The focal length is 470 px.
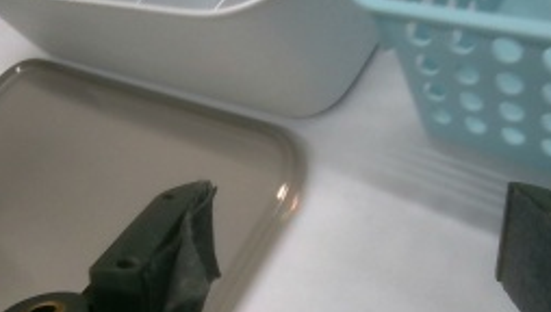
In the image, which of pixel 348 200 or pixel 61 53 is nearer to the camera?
pixel 348 200

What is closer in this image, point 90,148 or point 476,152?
point 476,152

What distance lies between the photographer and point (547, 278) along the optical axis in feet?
0.263

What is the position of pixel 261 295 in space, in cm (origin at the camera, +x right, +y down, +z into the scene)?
(-0.6, 6.1, 20.3)

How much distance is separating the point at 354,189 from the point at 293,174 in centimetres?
3.3

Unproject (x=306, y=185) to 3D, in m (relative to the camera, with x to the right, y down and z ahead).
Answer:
(0.015, 0.014, 0.226)

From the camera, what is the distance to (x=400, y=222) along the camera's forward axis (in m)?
0.195

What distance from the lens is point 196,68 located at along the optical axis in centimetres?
24.9

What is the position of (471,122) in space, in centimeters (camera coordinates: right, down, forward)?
(7.7, -1.3, 18.0)

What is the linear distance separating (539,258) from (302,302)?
125 millimetres

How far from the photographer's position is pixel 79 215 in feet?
0.917

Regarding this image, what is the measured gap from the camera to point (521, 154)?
0.177m

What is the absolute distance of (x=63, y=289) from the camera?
0.253 m

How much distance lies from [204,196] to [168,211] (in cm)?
1.1

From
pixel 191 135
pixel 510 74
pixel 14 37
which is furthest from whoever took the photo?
pixel 14 37

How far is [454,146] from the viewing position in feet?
0.671

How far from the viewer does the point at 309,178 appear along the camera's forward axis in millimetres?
227

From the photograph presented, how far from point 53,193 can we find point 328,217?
184 millimetres

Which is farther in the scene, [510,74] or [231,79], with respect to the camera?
[231,79]

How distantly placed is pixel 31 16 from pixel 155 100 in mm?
98

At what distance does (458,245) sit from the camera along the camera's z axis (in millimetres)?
179

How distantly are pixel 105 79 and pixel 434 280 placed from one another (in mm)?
267

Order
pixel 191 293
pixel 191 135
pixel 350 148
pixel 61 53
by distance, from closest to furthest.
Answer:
pixel 191 293 → pixel 350 148 → pixel 191 135 → pixel 61 53
